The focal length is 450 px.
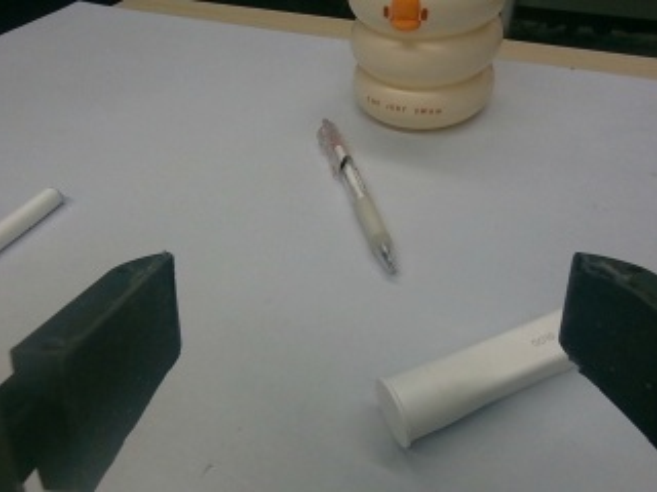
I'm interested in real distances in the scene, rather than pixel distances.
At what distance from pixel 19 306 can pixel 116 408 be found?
8.22 inches

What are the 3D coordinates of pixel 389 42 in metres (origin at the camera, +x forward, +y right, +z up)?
(0.279, 0.038, 0.128)

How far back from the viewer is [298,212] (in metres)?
0.269

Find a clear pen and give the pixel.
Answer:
(360, 195)

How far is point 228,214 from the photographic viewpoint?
27.3 centimetres

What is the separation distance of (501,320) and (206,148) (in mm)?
235

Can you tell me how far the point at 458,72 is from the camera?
277mm

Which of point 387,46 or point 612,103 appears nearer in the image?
point 387,46

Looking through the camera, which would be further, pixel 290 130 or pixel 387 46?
pixel 290 130

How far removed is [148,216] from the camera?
279 millimetres

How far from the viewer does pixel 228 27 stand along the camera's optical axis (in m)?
0.491

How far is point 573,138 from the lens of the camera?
0.298 m

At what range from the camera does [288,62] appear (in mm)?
419

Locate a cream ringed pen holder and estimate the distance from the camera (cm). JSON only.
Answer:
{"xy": [426, 70], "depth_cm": 27.6}

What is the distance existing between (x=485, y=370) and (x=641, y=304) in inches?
3.87

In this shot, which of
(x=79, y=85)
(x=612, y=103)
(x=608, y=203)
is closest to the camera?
(x=608, y=203)

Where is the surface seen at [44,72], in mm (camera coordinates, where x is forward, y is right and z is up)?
(450, -290, 177)

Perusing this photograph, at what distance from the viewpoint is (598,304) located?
80 mm

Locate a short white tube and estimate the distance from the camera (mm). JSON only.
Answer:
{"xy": [473, 374], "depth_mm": 163}

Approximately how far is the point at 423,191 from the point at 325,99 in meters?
0.140
